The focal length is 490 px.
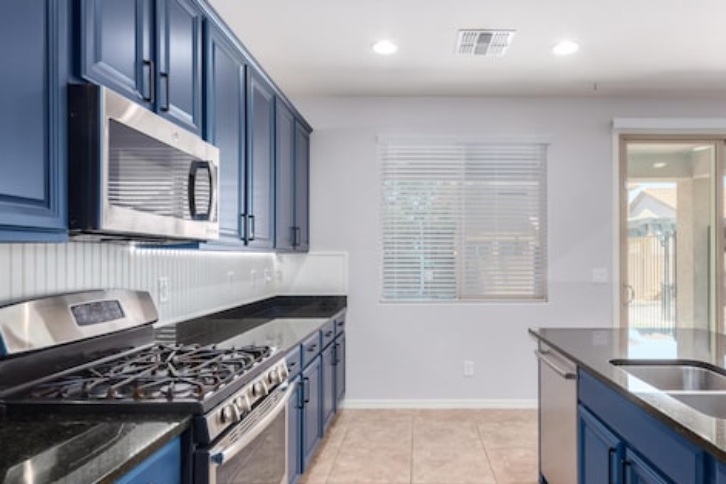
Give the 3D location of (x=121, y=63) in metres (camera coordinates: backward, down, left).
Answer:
(-1.61, -0.54, 0.73)

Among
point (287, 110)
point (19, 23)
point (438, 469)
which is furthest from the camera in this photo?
point (287, 110)

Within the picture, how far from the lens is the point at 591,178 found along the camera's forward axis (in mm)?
4078

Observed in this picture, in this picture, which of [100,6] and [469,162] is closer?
[100,6]

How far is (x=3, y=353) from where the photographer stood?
150 cm

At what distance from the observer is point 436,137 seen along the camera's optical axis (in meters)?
4.19

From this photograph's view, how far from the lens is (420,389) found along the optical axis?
4.18m

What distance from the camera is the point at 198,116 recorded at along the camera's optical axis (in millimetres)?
2157

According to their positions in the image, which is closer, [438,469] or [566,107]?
[438,469]

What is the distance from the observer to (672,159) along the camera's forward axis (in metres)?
4.09

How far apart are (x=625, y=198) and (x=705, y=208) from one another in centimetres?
70

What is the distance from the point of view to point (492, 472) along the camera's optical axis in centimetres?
288

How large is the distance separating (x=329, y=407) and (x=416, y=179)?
6.53ft

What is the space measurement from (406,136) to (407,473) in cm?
263

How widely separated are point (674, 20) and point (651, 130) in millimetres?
1472

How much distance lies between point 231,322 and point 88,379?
1338 mm

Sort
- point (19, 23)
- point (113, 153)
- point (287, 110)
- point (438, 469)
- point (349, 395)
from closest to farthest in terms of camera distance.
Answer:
point (19, 23) < point (113, 153) < point (438, 469) < point (287, 110) < point (349, 395)

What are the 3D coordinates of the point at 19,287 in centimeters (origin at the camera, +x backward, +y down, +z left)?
(-167, 15, 107)

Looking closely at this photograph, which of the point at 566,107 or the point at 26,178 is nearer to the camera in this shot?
the point at 26,178

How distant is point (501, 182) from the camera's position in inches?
164

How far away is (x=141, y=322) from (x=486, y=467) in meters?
2.13

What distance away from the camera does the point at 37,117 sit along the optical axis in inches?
50.2

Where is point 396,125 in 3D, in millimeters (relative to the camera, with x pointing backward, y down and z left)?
(-4246, -992, -303)
